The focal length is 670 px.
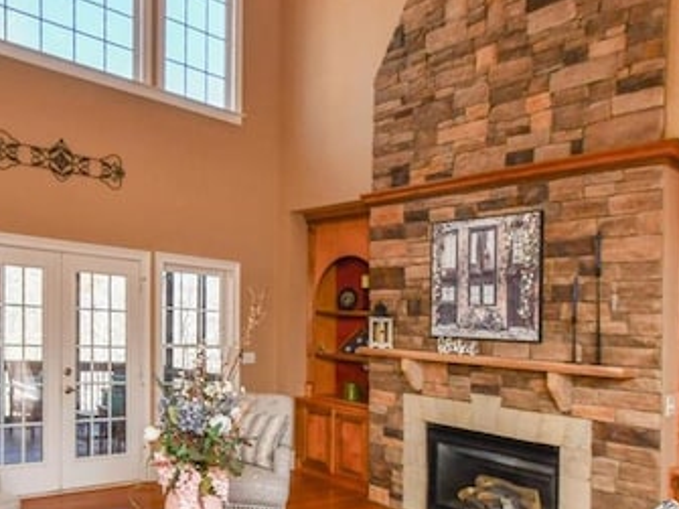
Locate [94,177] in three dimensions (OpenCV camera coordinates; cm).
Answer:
(-219, -69, 581)

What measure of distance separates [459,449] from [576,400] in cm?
108

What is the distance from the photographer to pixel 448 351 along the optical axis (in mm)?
5362

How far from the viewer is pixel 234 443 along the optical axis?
10.7 feet

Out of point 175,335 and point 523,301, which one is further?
point 175,335

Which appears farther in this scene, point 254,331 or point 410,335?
point 254,331

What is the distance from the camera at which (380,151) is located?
6.11 metres

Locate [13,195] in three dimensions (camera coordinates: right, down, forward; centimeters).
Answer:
(-267, -48, 530)

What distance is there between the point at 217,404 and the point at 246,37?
4.95 meters

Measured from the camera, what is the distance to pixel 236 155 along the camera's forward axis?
6.97m

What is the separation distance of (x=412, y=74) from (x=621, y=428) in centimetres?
321

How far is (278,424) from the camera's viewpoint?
5041 mm

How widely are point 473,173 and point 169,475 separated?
3.24 metres

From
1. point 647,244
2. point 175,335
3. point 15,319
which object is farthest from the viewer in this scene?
point 175,335

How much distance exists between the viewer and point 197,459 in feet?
10.3

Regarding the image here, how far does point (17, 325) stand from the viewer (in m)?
5.37

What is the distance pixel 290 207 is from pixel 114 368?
2.45 m

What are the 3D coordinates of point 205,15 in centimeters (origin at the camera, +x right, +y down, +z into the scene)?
(-141, -250, 681)

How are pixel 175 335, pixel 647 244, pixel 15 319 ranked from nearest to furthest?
pixel 647 244 < pixel 15 319 < pixel 175 335

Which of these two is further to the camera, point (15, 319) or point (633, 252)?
point (15, 319)

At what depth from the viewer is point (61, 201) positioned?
221 inches

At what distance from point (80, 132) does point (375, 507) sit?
403 centimetres

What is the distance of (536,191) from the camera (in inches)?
191
